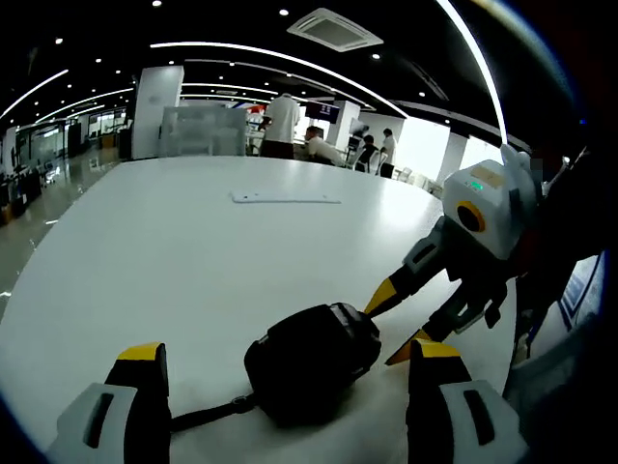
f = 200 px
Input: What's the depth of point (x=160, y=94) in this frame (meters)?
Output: 3.095 m
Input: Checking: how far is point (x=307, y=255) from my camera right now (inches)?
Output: 11.9 in
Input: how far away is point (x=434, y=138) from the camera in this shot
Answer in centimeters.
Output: 409.5 cm
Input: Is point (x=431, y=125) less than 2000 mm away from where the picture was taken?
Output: no
